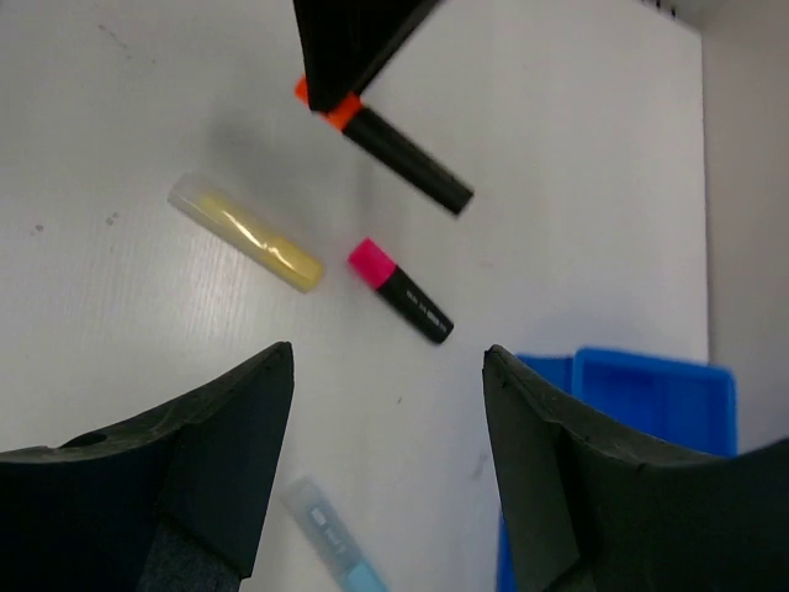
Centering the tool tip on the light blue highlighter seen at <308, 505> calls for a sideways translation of 6.3 centimeters to the left.
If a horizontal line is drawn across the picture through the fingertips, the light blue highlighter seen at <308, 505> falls below it.
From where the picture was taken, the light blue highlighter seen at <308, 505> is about 34.0 centimeters away.
